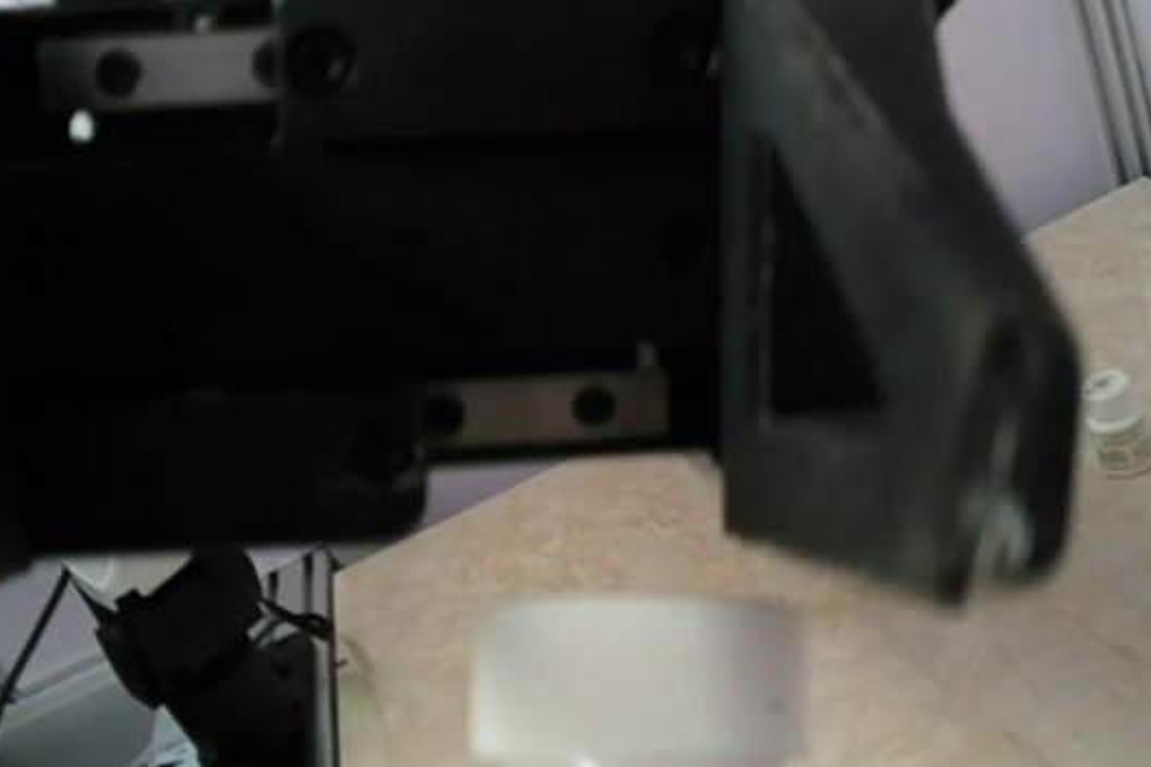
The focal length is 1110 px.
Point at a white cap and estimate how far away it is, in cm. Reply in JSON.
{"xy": [580, 676], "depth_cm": 7.9}
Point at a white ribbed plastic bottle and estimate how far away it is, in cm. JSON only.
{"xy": [639, 720], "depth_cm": 7.8}
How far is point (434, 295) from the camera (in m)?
0.124
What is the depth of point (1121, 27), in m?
0.843
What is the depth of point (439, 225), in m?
0.122
